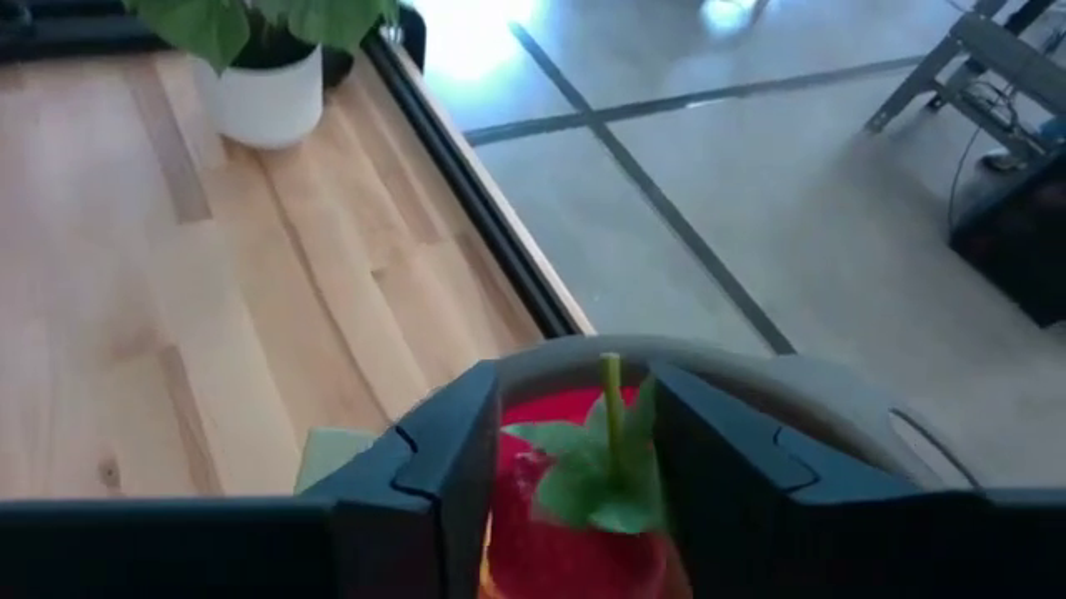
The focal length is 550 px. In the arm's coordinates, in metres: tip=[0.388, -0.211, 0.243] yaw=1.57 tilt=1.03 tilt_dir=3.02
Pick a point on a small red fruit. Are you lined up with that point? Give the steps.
Small red fruit: pixel (530, 488)
Going straight down, the gripper lands at: (458, 592)
Gap right in the image ≈ -0.010 m (measured in the arm's xy plane; from this camera angle, the point appears right of the landing spot)
Gap up in the image ≈ -0.020 m (measured in the arm's xy plane; from this camera angle, the point appears above the landing spot)
Image right, in the arm's axes = (cos(yaw), sin(yaw)) = (cos(1.57), sin(1.57)) = (0.001, 1.000)
Image up, in the arm's axes = (-sin(yaw), cos(yaw)) = (-1.000, 0.001)
Move = gap right · image right + gap up · image up = -0.010 · (0.001, 1.000) + (-0.020) · (-1.000, 0.001) = (0.020, -0.010) m
Goal = tip + move = (0.388, -0.211) + (0.020, -0.010) = (0.408, -0.221) m
Length of the move = √(0.020² + (-0.010)²) = 0.022 m
Lined up (within 0.02 m)? 0.022 ≥ 0.02, so no
